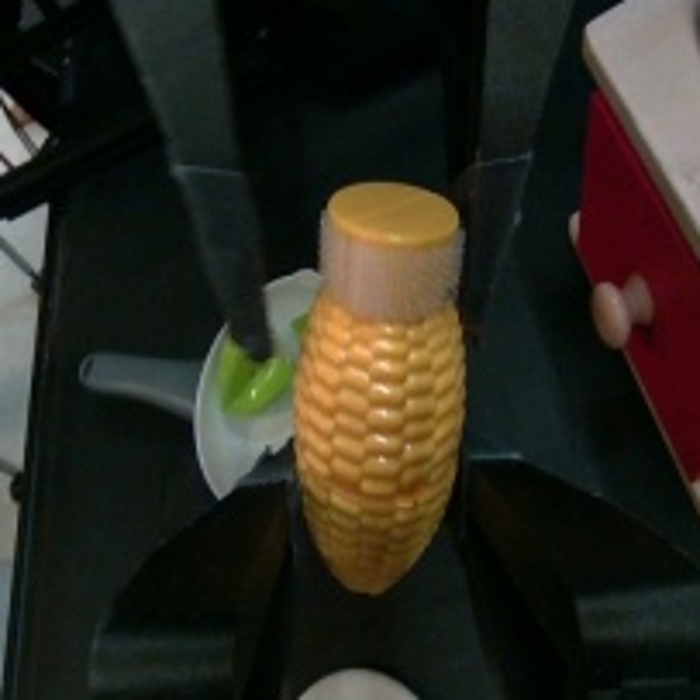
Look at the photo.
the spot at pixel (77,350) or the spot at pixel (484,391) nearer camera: The spot at pixel (484,391).
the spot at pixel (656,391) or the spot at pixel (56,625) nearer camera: The spot at pixel (656,391).
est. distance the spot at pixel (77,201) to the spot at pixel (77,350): 15 centimetres.
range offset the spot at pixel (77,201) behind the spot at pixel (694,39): 32 centimetres.
